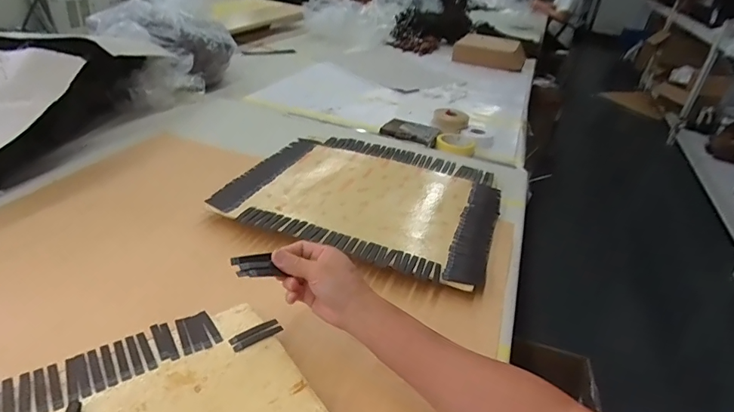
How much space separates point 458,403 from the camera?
0.43 m

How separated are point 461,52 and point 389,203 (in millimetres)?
1973

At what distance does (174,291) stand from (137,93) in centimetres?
66.0

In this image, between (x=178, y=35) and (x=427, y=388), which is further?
(x=178, y=35)

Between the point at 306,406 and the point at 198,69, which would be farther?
the point at 198,69

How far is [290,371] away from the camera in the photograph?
19.02 inches

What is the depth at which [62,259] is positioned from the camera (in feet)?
2.05

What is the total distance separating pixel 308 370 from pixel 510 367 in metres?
0.22

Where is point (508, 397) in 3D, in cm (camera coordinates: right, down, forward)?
(13.0, 17.6, 41.4)

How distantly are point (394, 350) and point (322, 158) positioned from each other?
573mm

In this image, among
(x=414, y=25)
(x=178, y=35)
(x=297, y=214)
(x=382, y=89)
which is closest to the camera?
(x=297, y=214)

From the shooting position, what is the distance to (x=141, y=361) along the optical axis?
0.48 m

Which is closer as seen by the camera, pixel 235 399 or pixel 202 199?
pixel 235 399

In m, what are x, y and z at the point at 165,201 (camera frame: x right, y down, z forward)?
(-0.328, -0.008, 0.733)

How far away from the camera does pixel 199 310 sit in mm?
560

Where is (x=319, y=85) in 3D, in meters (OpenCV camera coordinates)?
(-0.166, -0.418, 1.560)

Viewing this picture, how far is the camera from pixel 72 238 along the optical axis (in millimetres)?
646

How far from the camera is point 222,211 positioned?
0.73 meters

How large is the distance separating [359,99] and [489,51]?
1287 mm

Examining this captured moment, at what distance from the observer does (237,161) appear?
2.977ft

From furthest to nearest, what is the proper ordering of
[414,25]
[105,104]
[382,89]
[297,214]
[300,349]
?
[414,25] > [382,89] > [105,104] > [297,214] > [300,349]

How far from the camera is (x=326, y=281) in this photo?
0.48 metres

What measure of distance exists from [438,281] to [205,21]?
103.4 centimetres
